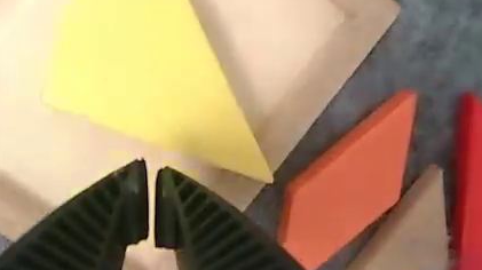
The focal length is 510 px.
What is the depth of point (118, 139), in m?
0.15
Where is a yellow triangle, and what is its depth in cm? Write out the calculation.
Location: (136, 68)
Endpoints: (45, 94), (198, 21)
Size in the image = √((198 - 45)² + (94 - 21)²) = 170 px
Actual size ≈ 4.6 cm
Depth = focal length · actual size / size in the image = 510 · 4.6 / 170 = 13.8 cm
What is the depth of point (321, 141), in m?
0.16
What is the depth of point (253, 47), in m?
0.15
